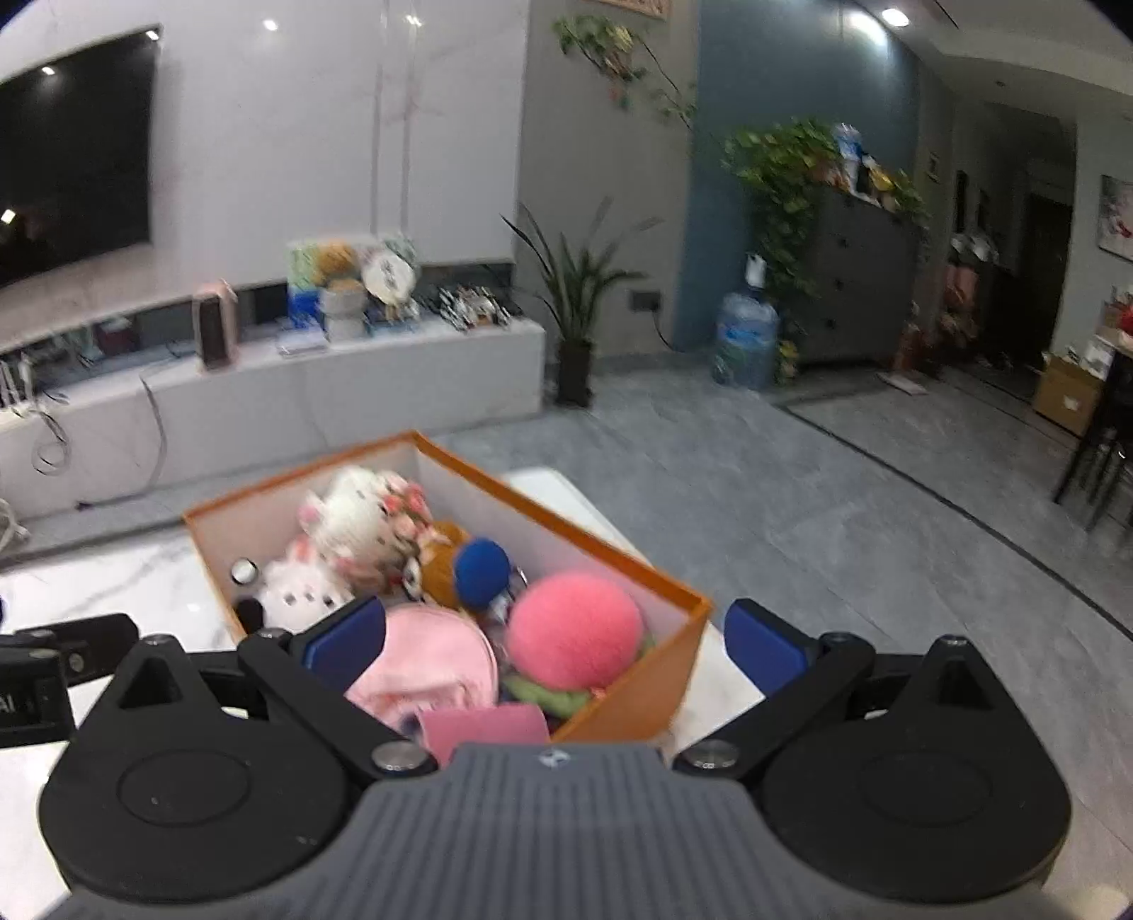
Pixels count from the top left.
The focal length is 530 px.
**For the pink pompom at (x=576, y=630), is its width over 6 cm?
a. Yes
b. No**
a

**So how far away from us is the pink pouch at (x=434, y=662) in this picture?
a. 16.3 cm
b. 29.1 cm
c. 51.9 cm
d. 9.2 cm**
b

